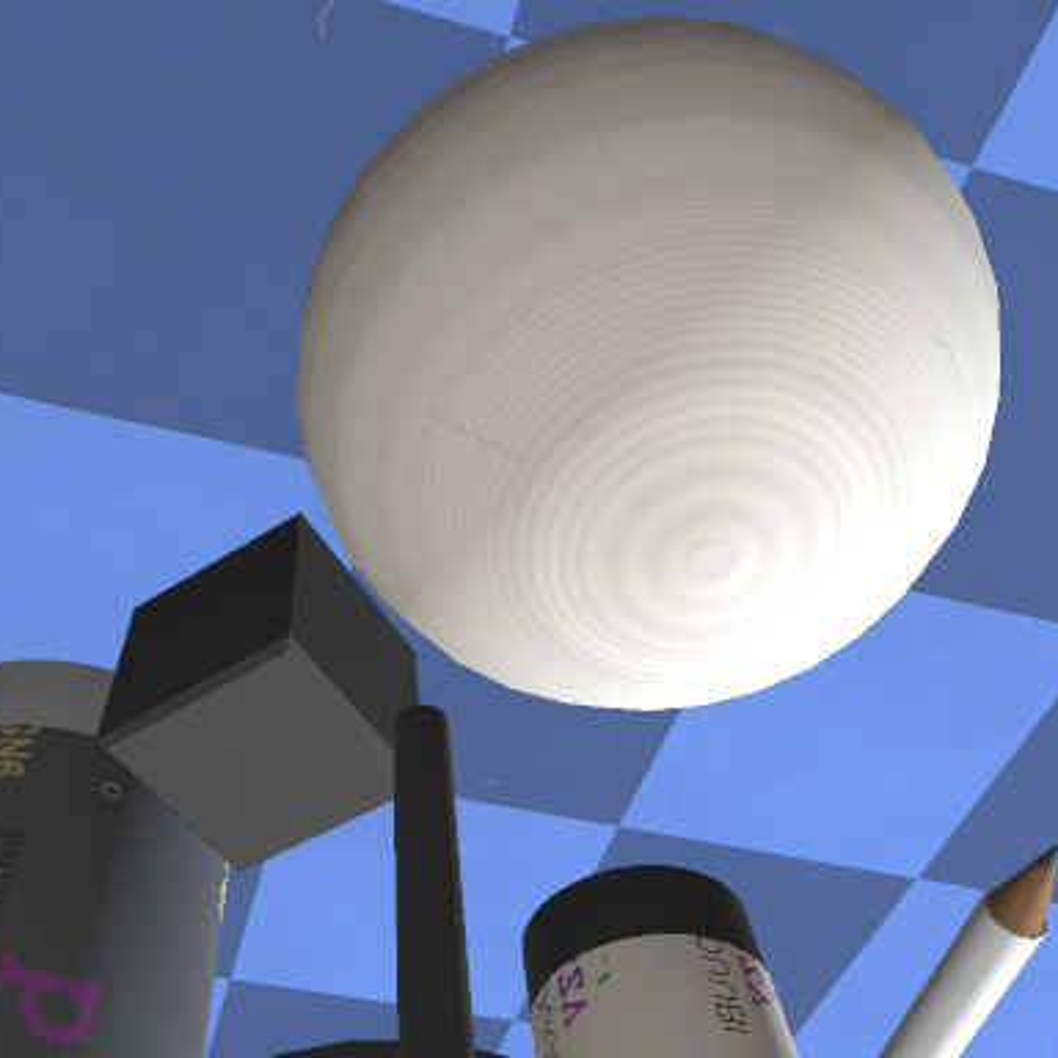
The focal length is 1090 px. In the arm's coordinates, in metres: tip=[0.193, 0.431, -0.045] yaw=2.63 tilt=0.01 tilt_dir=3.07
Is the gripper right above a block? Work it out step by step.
Block: pixel (263, 695)
Spot straight below the gripper: (182, 491)
Gap right in the image ≈ 0.013 m
Gap up in the image ≈ -0.011 m
Image right, in the arm's axes = (cos(yaw), sin(yaw)) = (cos(2.63), sin(2.63)) = (-0.872, 0.490)
Image up, in the arm's axes = (-sin(yaw), cos(yaw)) = (-0.490, -0.872)
Move = gap right · image right + gap up · image up = 0.013 · (-0.872, 0.490) + (-0.011) · (-0.490, -0.872) = (-0.006, 0.016) m
New position = tip + move = (0.193, 0.431) + (-0.006, 0.016) = (0.187, 0.447) m
Distance to move = √((-0.006)² + 0.016²) = 0.017 m
Lined up (within 0.02 m)? 0.017 < 0.02, so yes
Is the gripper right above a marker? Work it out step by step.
Marker: pixel (979, 965)
Spot straight below the gripper: (182, 491)
Gap right in the image ≈ 0.139 m
Gap up in the image ≈ -0.098 m
Image right, in the arm's axes = (cos(yaw), sin(yaw)) = (cos(2.63), sin(2.63)) = (-0.872, 0.490)
Image up, in the arm's axes = (-sin(yaw), cos(yaw)) = (-0.490, -0.872)
Move = gap right · image right + gap up · image up = 0.139 · (-0.872, 0.490) + (-0.098) · (-0.490, -0.872) = (-0.073, 0.154) m
New position = tip + move = (0.193, 0.431) + (-0.073, 0.154) = (0.120, 0.585) m
Distance to move = √((-0.073)² + 0.154²) = 0.170 m
Lined up (within 0.02 m)? 0.170 ≥ 0.02, so no
